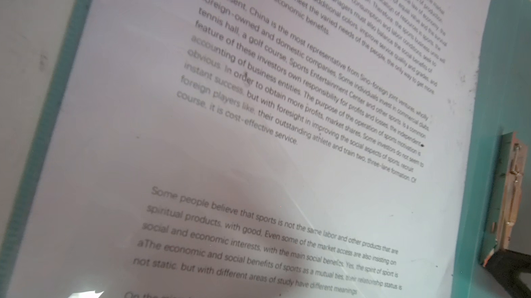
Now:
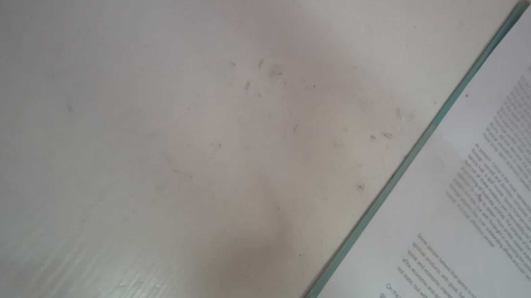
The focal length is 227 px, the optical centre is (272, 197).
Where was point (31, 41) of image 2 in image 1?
out of view
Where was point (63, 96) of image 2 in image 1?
out of view
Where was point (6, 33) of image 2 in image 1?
out of view
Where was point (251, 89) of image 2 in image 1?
out of view
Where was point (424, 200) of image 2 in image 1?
[304, 127]
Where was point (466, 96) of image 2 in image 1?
out of view
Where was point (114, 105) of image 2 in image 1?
out of view
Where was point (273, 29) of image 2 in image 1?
out of view
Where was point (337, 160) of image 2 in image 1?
[149, 101]
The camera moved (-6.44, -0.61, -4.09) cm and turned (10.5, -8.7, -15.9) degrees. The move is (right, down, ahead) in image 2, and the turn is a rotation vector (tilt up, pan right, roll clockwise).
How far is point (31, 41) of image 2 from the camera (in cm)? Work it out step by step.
Same point in image 1: out of view, so can't triangulate
Depth by eye ≈ 10.6 cm
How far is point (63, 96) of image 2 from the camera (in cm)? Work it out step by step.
Same point in image 1: out of view, so can't triangulate
Depth by eye ≈ 10.7 cm
